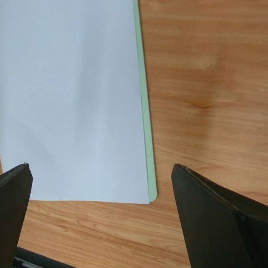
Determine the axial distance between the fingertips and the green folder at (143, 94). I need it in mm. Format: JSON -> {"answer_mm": 141}
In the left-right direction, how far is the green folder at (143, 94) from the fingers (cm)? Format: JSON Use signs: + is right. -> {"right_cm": 4.8}
